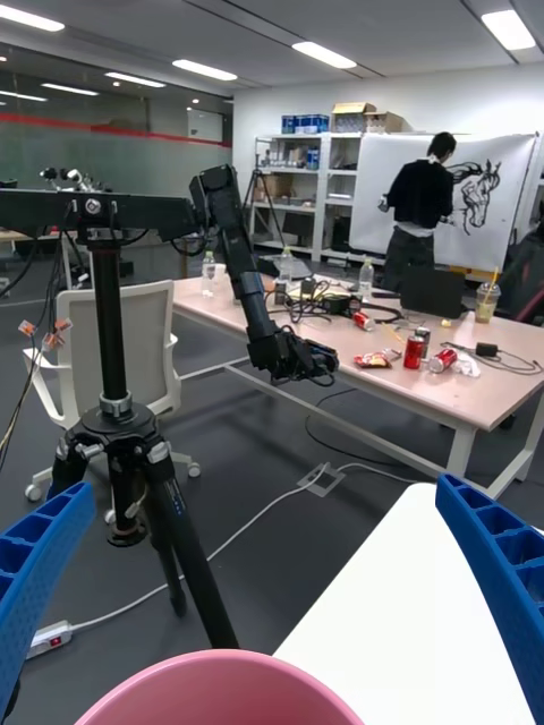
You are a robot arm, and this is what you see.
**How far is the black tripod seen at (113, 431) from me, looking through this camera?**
611 mm

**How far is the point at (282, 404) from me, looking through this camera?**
2746 mm

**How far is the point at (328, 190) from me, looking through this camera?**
6817 mm

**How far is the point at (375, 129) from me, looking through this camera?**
6252 mm

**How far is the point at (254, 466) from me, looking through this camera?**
2137 mm

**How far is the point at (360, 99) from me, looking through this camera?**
6535 mm

